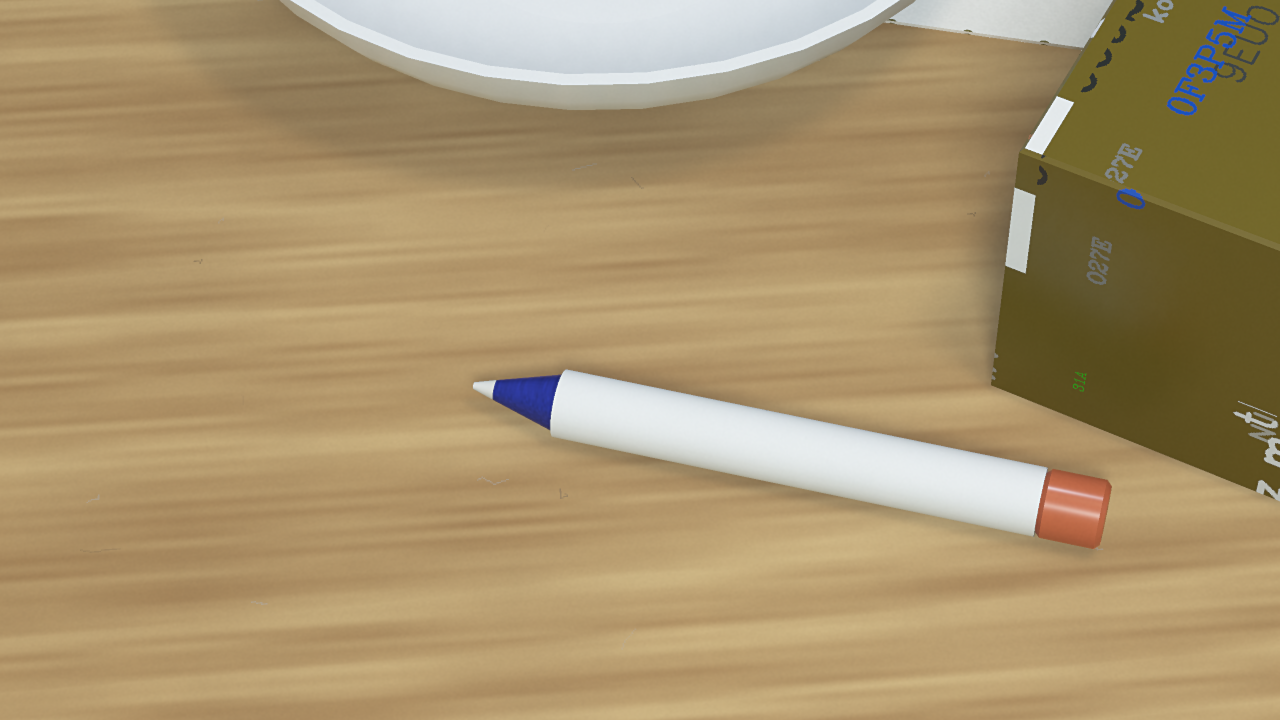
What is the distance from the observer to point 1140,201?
61.4cm

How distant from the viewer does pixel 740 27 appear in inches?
28.78

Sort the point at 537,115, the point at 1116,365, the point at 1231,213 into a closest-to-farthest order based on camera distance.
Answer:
the point at 1231,213
the point at 1116,365
the point at 537,115

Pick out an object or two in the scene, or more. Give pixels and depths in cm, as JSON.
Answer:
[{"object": "marker", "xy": [812, 455], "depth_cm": 65.1}]

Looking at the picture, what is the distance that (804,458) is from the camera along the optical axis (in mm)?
651

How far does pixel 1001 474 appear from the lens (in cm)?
64.6

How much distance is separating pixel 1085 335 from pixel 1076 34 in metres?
0.109

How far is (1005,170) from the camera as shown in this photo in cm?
71.2

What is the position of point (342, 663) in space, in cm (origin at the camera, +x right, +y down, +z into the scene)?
(-5.6, 5.7, 63.7)

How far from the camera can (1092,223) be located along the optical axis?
0.624m

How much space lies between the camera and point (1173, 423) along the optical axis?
0.655 metres

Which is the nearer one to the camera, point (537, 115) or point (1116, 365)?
point (1116, 365)

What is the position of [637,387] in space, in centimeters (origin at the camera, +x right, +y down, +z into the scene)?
(0.0, 0.5, 66.1)

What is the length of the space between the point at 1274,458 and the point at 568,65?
0.578 ft

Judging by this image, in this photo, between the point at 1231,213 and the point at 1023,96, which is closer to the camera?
the point at 1231,213

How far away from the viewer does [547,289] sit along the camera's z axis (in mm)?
693

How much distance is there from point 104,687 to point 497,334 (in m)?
0.111

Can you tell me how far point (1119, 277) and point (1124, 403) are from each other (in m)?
0.036
